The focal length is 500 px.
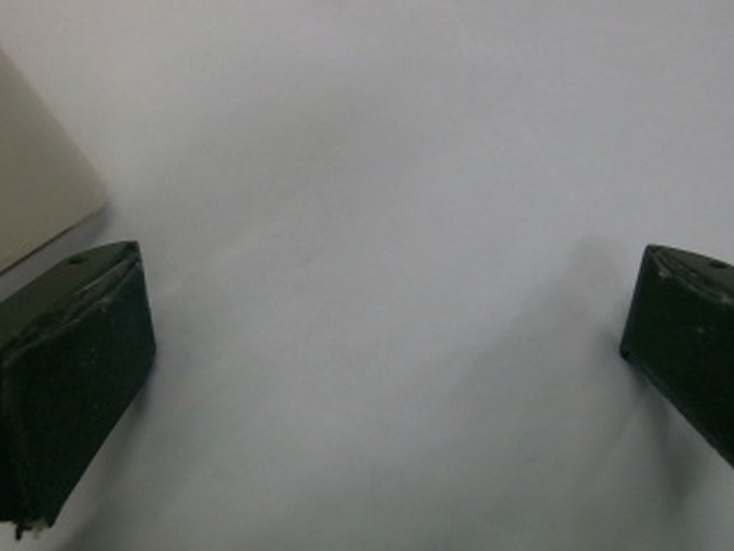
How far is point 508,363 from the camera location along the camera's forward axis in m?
0.098

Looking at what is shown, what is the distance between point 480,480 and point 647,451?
0.029 meters

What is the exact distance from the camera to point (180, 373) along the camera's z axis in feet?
0.288

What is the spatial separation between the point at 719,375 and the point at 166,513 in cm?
8.9

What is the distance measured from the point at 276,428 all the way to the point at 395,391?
23 millimetres

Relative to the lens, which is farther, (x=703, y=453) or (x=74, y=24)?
(x=74, y=24)

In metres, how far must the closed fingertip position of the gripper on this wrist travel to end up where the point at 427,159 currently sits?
0.035

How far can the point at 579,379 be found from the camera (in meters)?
0.098

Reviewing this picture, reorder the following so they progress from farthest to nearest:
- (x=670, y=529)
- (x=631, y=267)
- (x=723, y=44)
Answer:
(x=723, y=44) → (x=631, y=267) → (x=670, y=529)

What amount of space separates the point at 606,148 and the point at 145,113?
11.0cm

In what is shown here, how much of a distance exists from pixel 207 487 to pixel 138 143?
77mm

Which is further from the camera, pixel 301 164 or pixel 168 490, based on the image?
pixel 301 164

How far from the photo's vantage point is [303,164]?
114 mm

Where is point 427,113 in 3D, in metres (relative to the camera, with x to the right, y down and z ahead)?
(0.015, -0.039, 0.121)

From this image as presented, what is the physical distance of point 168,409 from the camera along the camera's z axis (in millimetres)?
85

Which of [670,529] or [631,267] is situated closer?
[670,529]

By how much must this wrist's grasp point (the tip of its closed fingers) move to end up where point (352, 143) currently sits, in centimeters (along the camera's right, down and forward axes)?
(-1.1, -3.8, 0.3)

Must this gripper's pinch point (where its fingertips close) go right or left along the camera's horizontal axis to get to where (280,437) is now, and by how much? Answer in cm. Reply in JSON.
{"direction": "left", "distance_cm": 2.3}

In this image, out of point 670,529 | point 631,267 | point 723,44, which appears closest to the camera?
point 670,529

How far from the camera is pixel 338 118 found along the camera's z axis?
11.9 cm

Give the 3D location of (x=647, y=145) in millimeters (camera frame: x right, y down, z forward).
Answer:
(68, -31, 121)

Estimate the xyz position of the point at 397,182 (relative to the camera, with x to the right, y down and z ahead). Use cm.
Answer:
(0.7, -2.1, 11.3)

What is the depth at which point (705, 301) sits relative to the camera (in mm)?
71

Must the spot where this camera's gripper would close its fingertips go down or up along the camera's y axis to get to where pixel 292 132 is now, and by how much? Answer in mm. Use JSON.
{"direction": "up", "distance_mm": 41}

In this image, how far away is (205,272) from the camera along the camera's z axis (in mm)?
102

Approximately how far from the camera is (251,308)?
0.099 meters

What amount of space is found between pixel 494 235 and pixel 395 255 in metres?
0.022
